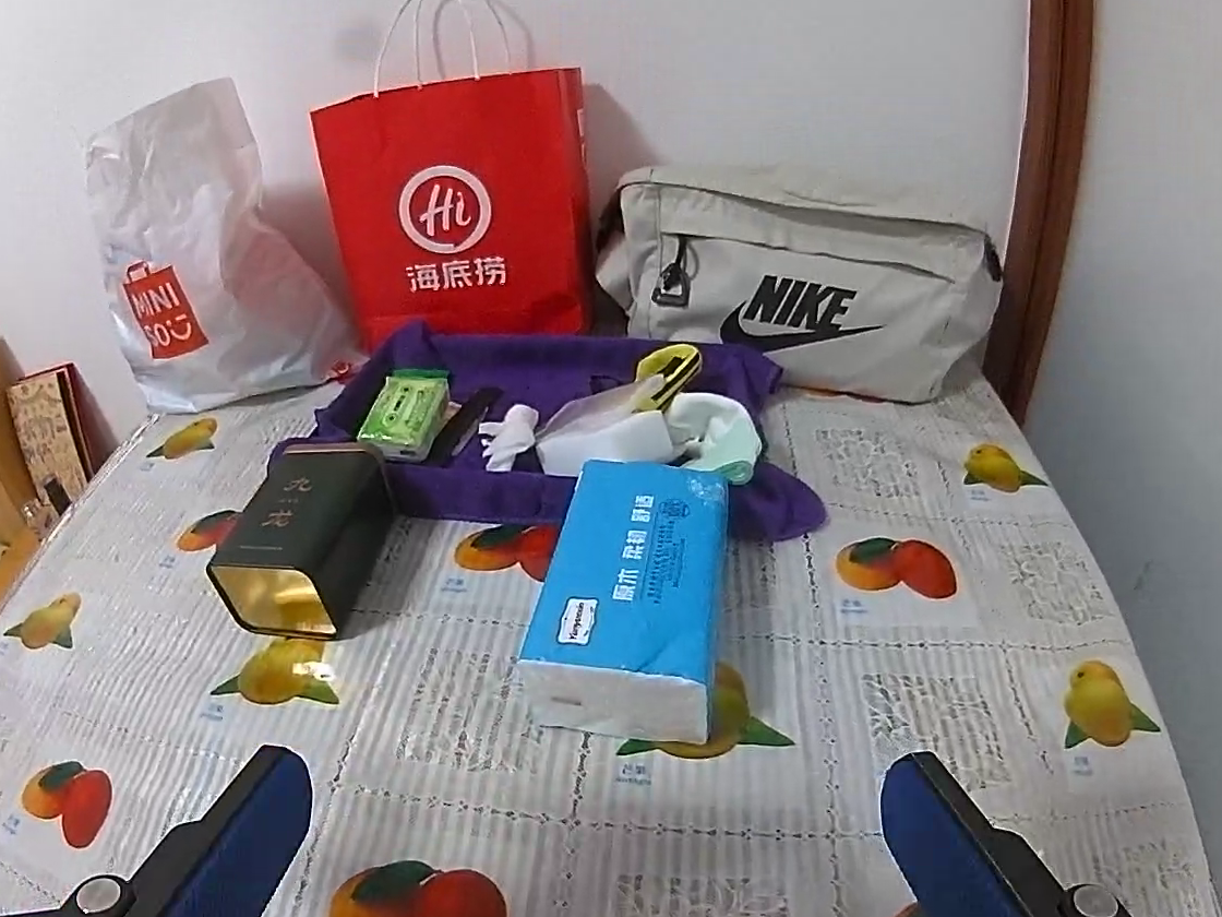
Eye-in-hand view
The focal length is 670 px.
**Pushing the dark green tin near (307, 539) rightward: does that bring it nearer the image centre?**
yes

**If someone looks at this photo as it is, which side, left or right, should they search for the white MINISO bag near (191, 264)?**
left

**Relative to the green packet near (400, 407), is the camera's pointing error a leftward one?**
no

